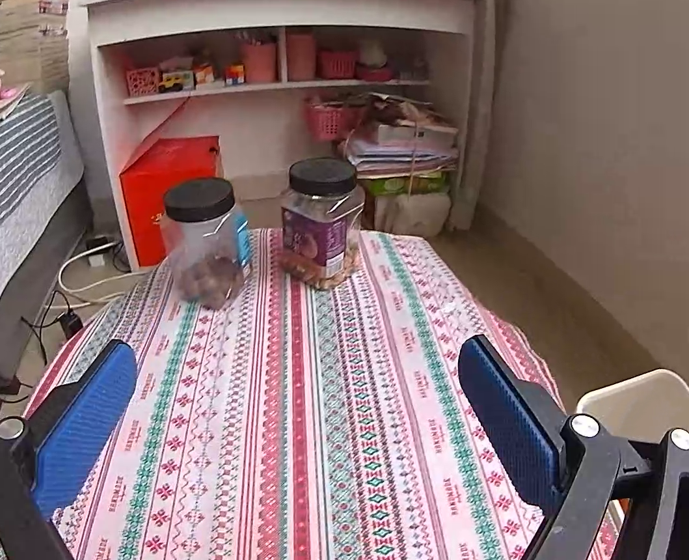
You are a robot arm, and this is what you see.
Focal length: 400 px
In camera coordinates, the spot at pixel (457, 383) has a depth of 17.3 in.
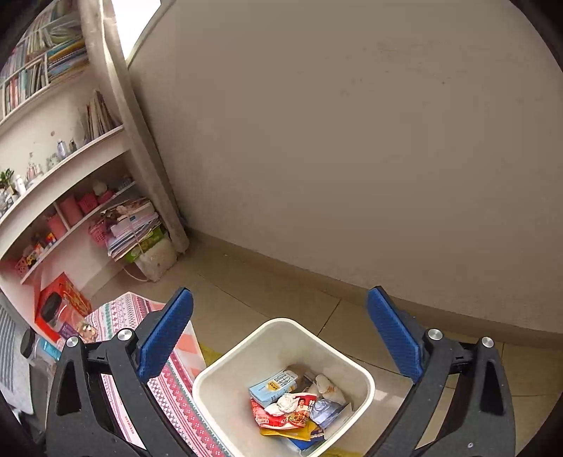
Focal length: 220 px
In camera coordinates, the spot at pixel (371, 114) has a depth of 12.1 in.
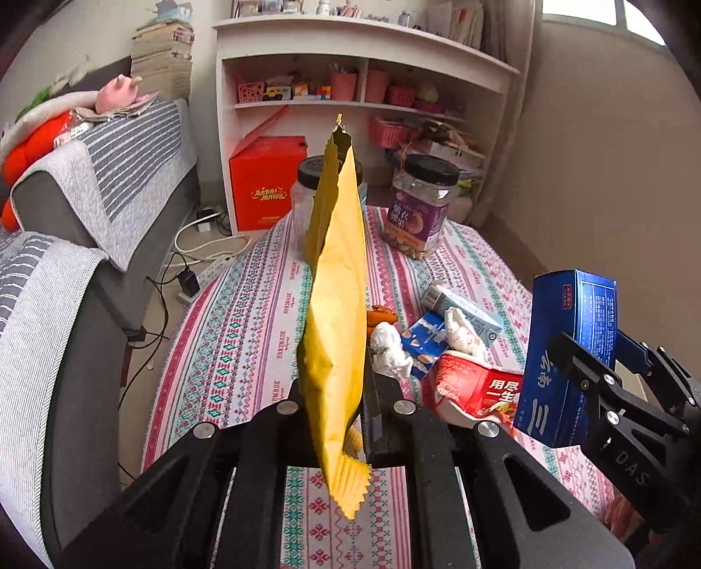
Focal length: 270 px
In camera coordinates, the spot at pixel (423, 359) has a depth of 12.0 in.
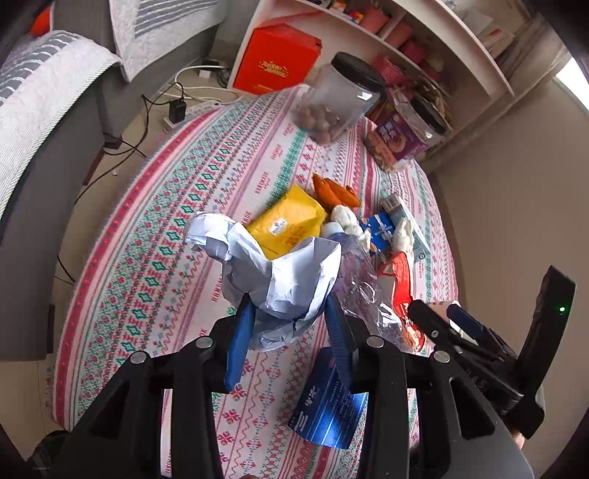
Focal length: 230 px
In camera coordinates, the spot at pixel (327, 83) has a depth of 11.0 in.
